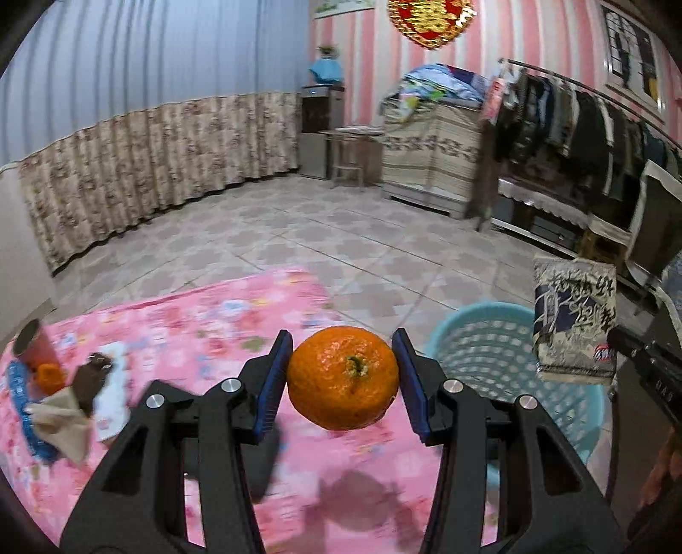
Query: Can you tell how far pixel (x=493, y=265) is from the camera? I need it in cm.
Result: about 133.4 cm
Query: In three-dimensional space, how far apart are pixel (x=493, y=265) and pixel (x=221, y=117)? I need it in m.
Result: about 2.474 m
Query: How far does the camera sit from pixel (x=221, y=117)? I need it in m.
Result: about 1.938 m
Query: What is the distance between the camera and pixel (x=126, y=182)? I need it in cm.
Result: about 146.7 cm
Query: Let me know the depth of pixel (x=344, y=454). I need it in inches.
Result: about 7.1 in
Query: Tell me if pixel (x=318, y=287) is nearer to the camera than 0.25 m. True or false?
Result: false
